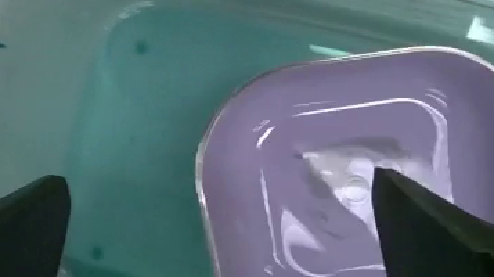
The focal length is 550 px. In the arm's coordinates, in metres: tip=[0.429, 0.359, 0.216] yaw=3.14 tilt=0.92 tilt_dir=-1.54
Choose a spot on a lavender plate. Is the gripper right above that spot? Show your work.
Lavender plate: pixel (294, 147)
Spot straight below the gripper: (242, 163)
Error right in the picture ≈ 0.025 m
Error up in the picture ≈ 0.007 m
Picture right, in the arm's axes = (cos(yaw), sin(yaw)) = (cos(3.14), sin(3.14)) = (-1.000, 0.002)
Picture up, in the arm's axes = (-sin(yaw), cos(yaw)) = (-0.002, -1.000)
Move = error right · picture right + error up · picture up = 0.025 · (-1.000, 0.002) + 0.007 · (-0.002, -1.000) = (-0.025, -0.007) m
New position = tip + move = (0.429, 0.359) + (-0.025, -0.007) = (0.404, 0.352) m
Distance to move = √((-0.025)² + (-0.007)²) = 0.026 m
Lined up (within 0.02 m)? 0.026 ≥ 0.02, so no
